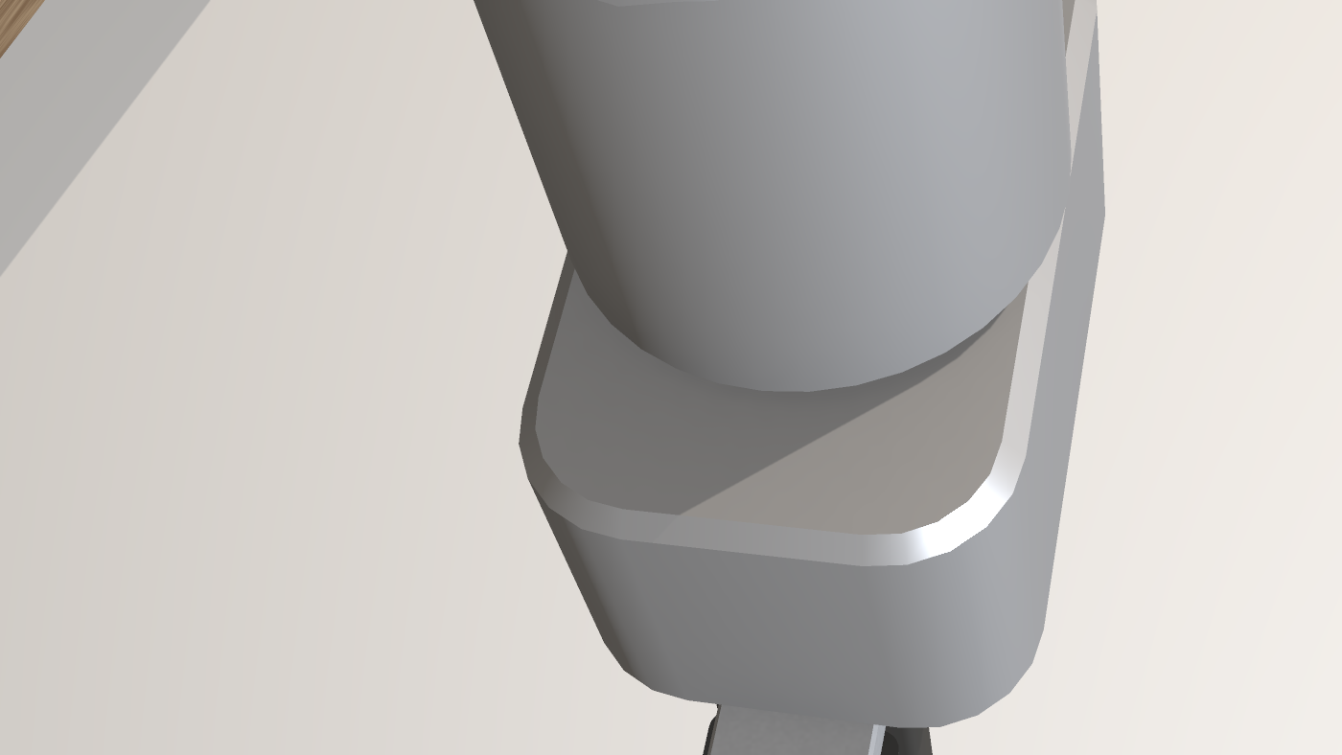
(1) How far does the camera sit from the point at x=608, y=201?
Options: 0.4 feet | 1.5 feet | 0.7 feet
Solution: 0.7 feet
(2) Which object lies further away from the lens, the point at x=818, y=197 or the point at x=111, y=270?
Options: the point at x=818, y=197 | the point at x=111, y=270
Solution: the point at x=111, y=270
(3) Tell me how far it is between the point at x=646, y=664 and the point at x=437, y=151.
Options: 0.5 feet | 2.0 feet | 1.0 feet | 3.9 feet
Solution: 3.9 feet
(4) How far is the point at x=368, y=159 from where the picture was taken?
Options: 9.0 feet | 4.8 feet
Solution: 4.8 feet
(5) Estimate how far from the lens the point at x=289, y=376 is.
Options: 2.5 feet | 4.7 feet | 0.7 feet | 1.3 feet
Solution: 4.7 feet
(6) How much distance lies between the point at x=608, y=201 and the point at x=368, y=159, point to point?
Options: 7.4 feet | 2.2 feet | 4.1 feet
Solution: 4.1 feet
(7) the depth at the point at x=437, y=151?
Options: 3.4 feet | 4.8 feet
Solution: 4.8 feet
